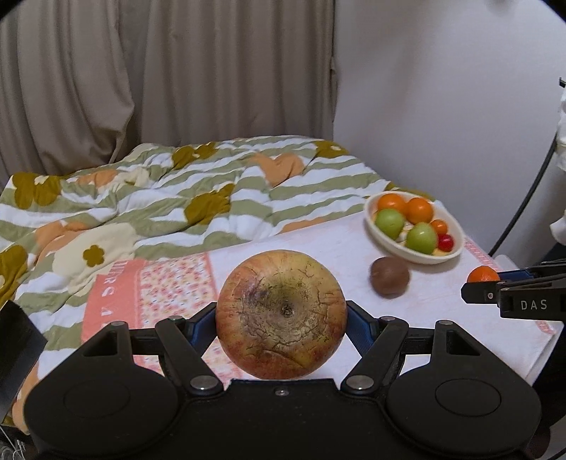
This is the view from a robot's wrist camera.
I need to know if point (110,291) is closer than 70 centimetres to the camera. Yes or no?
Yes
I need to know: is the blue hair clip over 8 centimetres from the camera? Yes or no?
I can't tell, because I don't see any blue hair clip.
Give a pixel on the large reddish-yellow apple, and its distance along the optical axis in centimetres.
(281,313), 11.6 centimetres
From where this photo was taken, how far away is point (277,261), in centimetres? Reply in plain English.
The camera is 12.8 centimetres from point (277,261).
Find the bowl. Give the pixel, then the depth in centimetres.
(456,248), 39.3 centimetres
